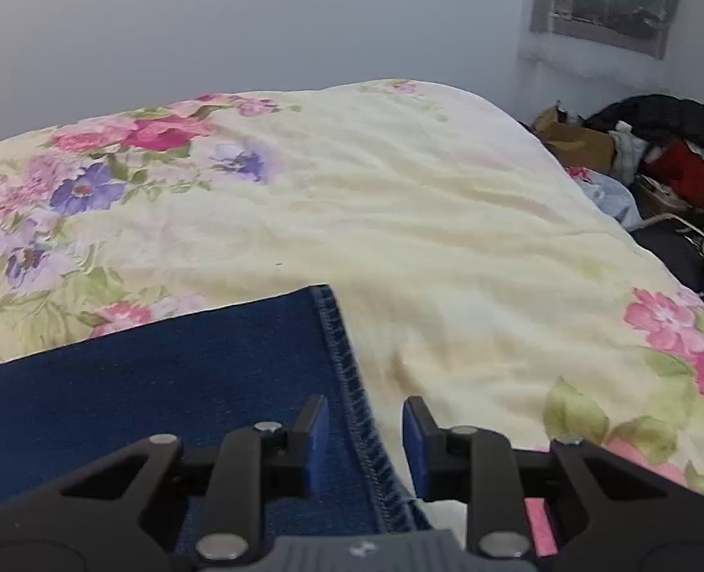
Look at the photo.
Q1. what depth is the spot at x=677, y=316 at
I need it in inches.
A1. 12.1

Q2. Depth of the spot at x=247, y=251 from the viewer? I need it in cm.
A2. 37.6

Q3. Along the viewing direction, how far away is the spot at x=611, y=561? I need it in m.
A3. 0.048

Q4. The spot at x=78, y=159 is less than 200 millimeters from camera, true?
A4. nope

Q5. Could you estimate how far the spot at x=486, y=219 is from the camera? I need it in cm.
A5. 42.2

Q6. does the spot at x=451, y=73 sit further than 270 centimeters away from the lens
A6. nope

